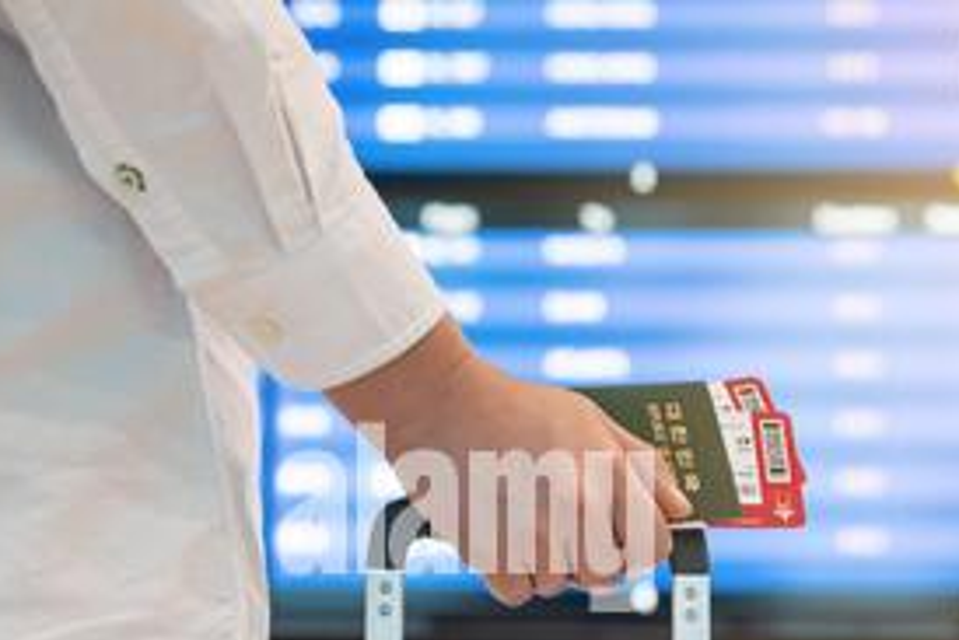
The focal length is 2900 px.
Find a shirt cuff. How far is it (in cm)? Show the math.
Location: (330, 302)
Edges: (225, 330), (425, 274)
Span in pixels = √((425 - 225)² + (330 - 274)²) = 208 px
Real span ≈ 7.9 cm
Distance from the camera = focal length × real span / span in pixels = 2900 × 7.9 / 208 = 110.1 cm
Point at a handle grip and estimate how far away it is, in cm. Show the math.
Location: (418, 529)
Edges: (372, 533), (708, 550)
Span in pixels = √((708 - 372)² + (550 - 533)²) = 336 px
Real span ≈ 15.3 cm
Distance from the camera = focal length × real span / span in pixels = 2900 × 15.3 / 336 = 132.1 cm
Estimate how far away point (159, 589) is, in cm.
110.1
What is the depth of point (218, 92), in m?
1.083
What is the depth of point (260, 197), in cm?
109.0
